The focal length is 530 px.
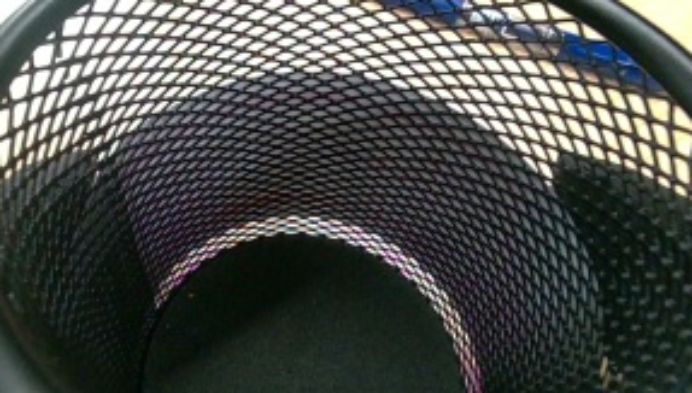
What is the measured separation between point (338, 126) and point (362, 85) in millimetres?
14

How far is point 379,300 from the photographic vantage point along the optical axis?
0.501 ft

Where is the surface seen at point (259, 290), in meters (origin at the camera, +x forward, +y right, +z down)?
(0.151, -0.025, 0.027)

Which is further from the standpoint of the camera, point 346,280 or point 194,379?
point 346,280

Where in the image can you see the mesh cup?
(346, 196)

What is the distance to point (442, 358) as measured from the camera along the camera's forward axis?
14.4cm

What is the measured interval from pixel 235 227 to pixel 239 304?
2.4 centimetres

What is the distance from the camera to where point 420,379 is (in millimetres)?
139

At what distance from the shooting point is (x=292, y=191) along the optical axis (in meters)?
0.159

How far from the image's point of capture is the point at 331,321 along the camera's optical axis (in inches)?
5.76

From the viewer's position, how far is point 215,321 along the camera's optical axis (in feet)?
0.467

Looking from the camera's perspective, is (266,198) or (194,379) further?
(266,198)

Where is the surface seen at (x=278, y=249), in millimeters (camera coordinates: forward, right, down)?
(161, -21, 16)

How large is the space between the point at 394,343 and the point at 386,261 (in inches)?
1.06

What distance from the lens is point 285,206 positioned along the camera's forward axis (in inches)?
6.33

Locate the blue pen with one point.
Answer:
(502,25)

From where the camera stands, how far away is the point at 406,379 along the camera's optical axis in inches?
5.45
